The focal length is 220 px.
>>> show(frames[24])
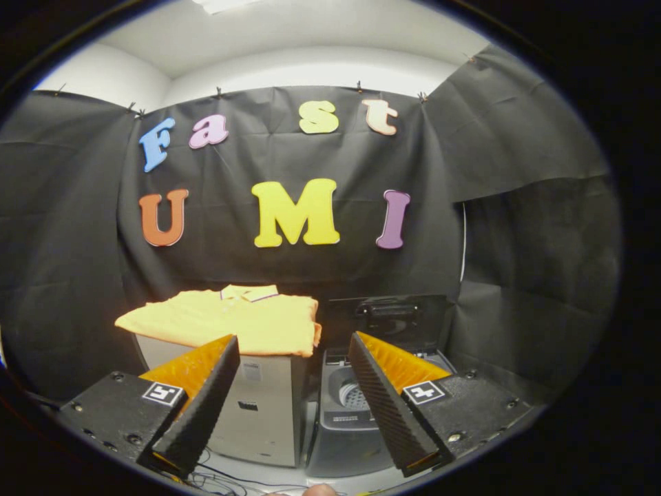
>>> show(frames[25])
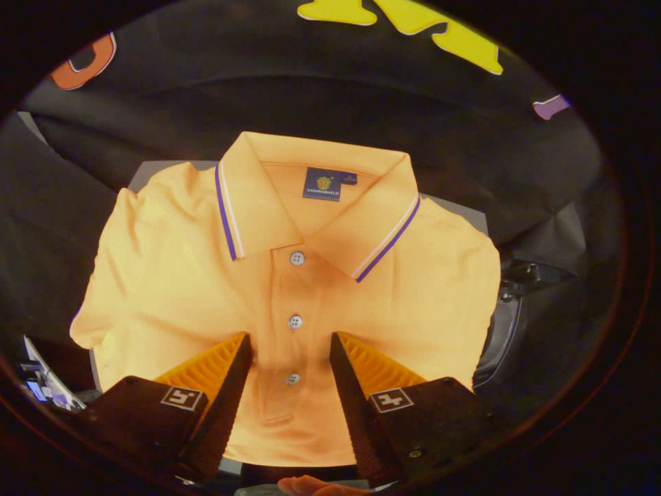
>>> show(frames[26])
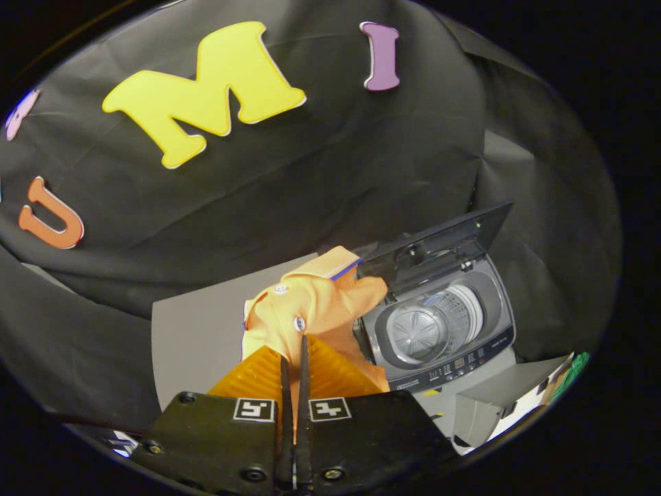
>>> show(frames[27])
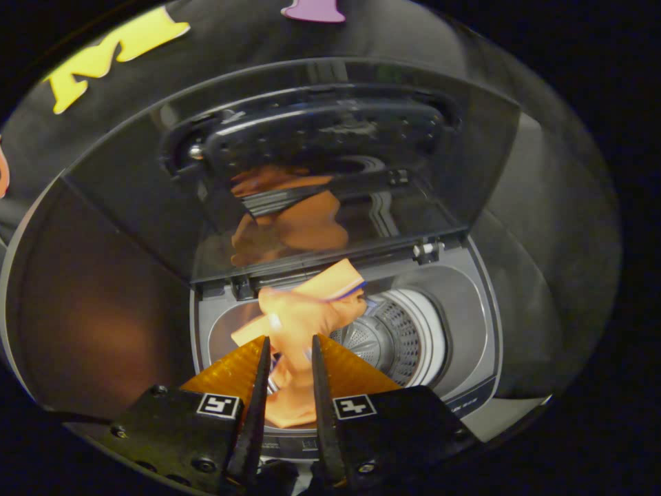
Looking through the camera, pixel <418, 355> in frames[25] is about 13.5 cm away.
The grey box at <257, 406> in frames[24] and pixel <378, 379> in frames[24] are 38.7 cm apart.
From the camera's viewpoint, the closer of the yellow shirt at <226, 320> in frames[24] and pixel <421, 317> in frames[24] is the yellow shirt at <226, 320> in frames[24].
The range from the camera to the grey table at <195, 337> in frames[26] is 27.9 cm.
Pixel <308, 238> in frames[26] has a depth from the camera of 84.8 cm.
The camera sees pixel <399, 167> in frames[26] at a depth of 72.9 cm.
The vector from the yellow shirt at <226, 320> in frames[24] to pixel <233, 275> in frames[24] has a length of 56.8 cm.
